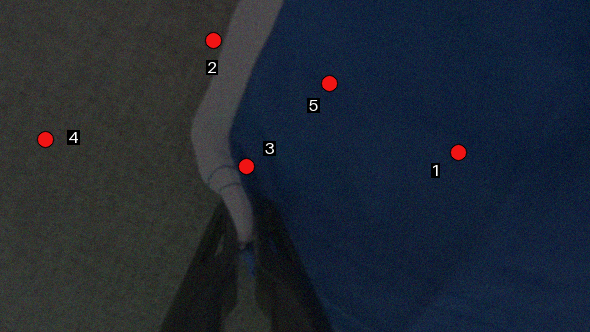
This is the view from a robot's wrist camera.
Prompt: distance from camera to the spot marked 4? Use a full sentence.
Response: The distance between the camera and the spot marked 4 comes out to 11.7 cm.

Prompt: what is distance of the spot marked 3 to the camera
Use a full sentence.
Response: The spot marked 3 has a depth from the camera of 10.9 cm.

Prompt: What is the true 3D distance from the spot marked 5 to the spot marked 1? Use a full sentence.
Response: Measured in 3D, the distance from the spot marked 5 to the spot marked 1 is 4.2 cm.

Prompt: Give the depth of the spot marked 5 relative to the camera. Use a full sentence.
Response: The camera is separated from the spot marked 5 by 10.4 cm.

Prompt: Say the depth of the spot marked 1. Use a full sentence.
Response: The z-distance from the camera to the spot marked 1 is 10.6 cm.

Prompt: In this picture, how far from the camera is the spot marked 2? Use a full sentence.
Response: The spot marked 2 appears at a camera distance of 11.1 cm.

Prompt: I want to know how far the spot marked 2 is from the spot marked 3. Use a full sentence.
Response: The spot marked 2 and the spot marked 3 are 4.2 cm apart.

